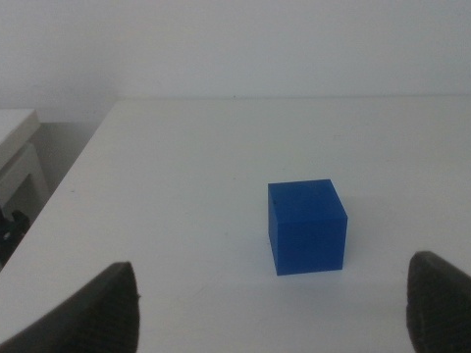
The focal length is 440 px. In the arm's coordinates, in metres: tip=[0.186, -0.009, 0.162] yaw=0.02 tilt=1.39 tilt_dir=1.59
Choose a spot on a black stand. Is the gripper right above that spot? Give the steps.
Black stand: at (5, 231)
Spot straight below the gripper: below the picture
Offset right in the picture ≈ -0.269 m
Offset up in the picture ≈ 0.282 m
Picture right, in the arm's axes = (cos(yaw), sin(yaw)) = (cos(0.02), sin(0.02)) = (1.000, 0.020)
Picture up, in the arm's axes = (-sin(yaw), cos(yaw)) = (-0.020, 1.000)
Move = offset right * picture right + offset up * picture up = -0.269 * (1.000, 0.020) + 0.282 * (-0.020, 1.000) = (-0.275, 0.277) m
Goal = tip + move = (0.186, -0.009) + (-0.275, 0.277) = (-0.089, 0.268) m
Distance to move = sqrt((-0.275)^2 + 0.277^2) = 0.390 m
Lined up (within 0.02 m)? 0.390 >= 0.02, so no
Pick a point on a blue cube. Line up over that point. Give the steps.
Blue cube: at (306, 211)
Spot straight below the gripper: below the picture
Offset right in the picture ≈ 0.028 m
Offset up in the picture ≈ 0.170 m
Picture right, in the arm's axes = (cos(yaw), sin(yaw)) = (cos(0.02), sin(0.02)) = (1.000, 0.020)
Picture up, in the arm's axes = (-sin(yaw), cos(yaw)) = (-0.020, 1.000)
Move = offset right * picture right + offset up * picture up = 0.028 * (1.000, 0.020) + 0.170 * (-0.020, 1.000) = (0.025, 0.171) m
Goal = tip + move = (0.186, -0.009) + (0.025, 0.171) = (0.211, 0.162) m
Distance to move = sqrt(0.025^2 + 0.171^2) = 0.173 m
Lined up before moving (within 0.02 m)? 0.173 >= 0.02, so no
